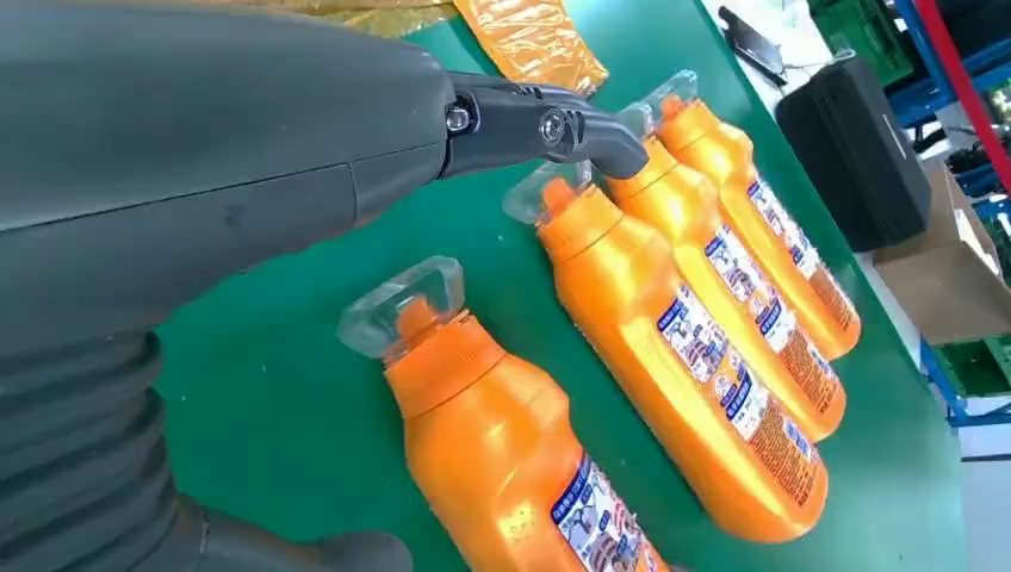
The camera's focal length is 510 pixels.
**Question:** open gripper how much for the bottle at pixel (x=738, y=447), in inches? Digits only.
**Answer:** 3

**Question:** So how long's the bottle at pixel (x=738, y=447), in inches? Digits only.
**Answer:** 11

